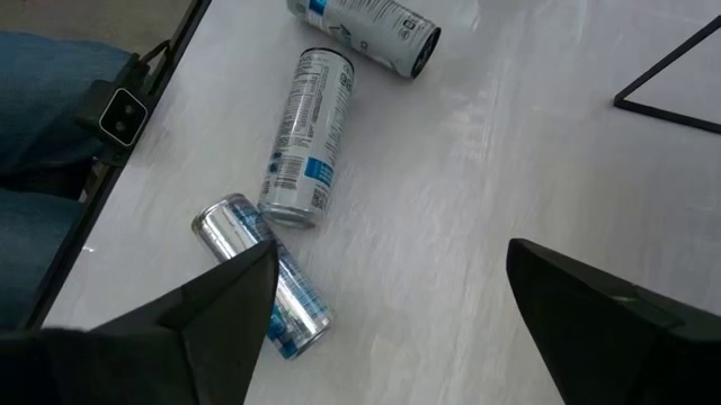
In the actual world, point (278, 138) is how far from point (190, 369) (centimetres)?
26.7cm
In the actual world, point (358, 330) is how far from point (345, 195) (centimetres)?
12.3cm
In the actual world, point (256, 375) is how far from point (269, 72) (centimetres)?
29.4cm
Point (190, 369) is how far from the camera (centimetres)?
6.1cm
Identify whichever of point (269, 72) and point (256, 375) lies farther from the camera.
Point (269, 72)
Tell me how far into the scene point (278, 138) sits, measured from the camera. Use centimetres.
31.2cm
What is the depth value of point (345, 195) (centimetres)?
35.1cm
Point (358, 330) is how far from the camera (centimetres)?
31.6cm
